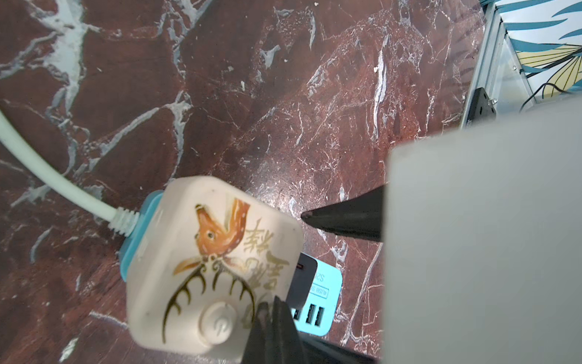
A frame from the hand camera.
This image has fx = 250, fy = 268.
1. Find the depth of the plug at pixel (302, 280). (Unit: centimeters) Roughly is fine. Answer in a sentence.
The distance from the camera to the plug at pixel (302, 280) is 14 cm.
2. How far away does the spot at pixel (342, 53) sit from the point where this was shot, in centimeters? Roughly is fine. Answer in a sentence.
The distance between the lens and the spot at pixel (342, 53) is 27 cm.
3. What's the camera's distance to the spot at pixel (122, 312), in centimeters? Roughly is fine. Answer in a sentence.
The distance from the camera to the spot at pixel (122, 312) is 14 cm.
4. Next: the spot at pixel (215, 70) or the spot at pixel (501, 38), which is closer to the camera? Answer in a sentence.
Of the spot at pixel (215, 70) and the spot at pixel (501, 38), the one in front from the camera's view is the spot at pixel (215, 70).
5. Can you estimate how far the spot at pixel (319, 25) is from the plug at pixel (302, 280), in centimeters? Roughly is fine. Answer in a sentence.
distance from the plug at pixel (302, 280) to the spot at pixel (319, 25) is roughly 23 cm
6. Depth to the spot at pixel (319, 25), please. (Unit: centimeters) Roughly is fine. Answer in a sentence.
The depth at the spot at pixel (319, 25) is 25 cm.
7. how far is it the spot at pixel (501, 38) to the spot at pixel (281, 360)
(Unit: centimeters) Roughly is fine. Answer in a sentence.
The 3D distance between the spot at pixel (501, 38) and the spot at pixel (281, 360) comes to 74 cm.
